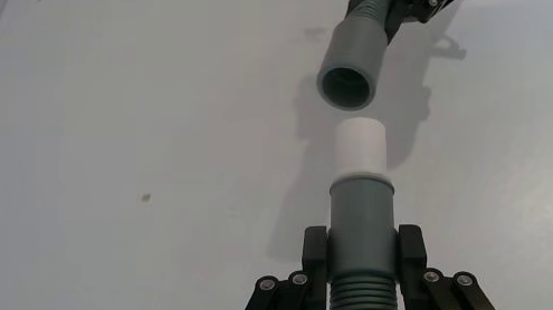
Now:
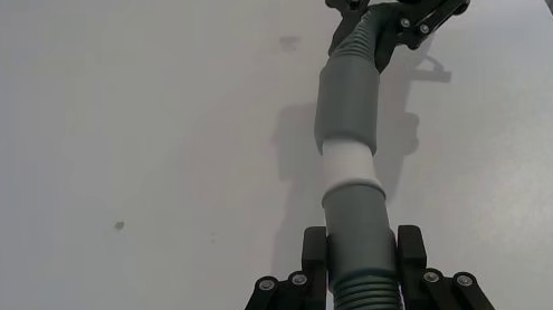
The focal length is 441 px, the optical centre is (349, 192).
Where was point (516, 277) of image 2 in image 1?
[524, 268]
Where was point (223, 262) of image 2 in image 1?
[239, 239]
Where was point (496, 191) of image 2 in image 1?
[508, 184]
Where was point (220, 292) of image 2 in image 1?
[235, 267]
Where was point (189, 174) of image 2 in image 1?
[211, 156]
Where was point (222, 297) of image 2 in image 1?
[236, 272]
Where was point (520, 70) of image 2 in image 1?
[538, 69]
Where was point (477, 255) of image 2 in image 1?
[486, 245]
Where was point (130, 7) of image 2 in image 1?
out of view
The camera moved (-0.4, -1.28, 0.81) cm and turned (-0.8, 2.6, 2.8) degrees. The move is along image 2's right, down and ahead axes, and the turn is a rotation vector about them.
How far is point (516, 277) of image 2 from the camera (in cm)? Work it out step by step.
In image 1: (524, 268)
Lens distortion: small
With the camera's turn undone = (524, 268) rotated by (0.8, -2.6, -2.8) degrees = (504, 252)
Disparity in y = 252 - 277 = -25 px
Pixels from centre = 252 - 192 = 60 px
Depth = (focal length · move down - pixels from centre · move ahead) / disparity = (441 · (-1.28) - 60 · 0.81) / (-25) = (-564.48 - 48.6) / (-25) = -613.08 / (-25) = 24.5 cm
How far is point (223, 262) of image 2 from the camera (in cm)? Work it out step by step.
In image 1: (239, 239)
Lens distortion: small
With the camera's turn undone = (239, 239) rotated by (0.8, -2.6, -2.8) degrees = (220, 239)
Disparity in y = 239 - 262 = -23 px
Pixels from centre = 239 - 192 = 47 px
Depth = (focal length · move down - pixels from centre · move ahead) / disparity = (441 · (-1.28) - 47 · 0.81) / (-23) = (-564.48 - 38.07) / (-23) = -602.55 / (-23) = 26.2 cm
